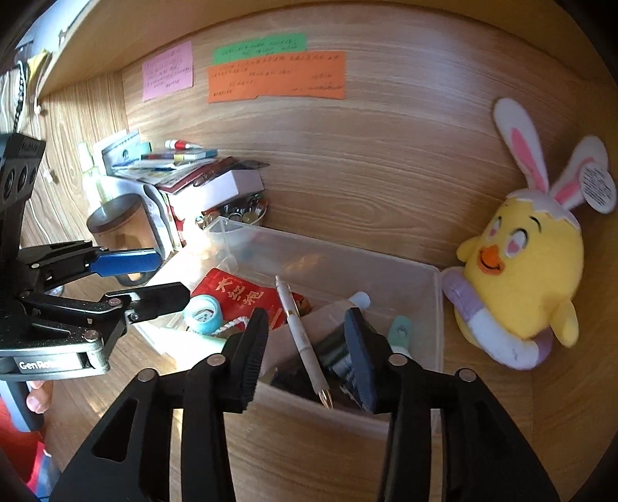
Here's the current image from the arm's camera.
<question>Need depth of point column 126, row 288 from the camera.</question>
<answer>approximately 28.5 cm</answer>
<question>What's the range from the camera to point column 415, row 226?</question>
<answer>approximately 30.4 cm</answer>
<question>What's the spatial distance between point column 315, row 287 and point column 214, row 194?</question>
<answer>approximately 18.1 cm</answer>
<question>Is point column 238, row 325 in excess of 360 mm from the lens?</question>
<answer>no</answer>
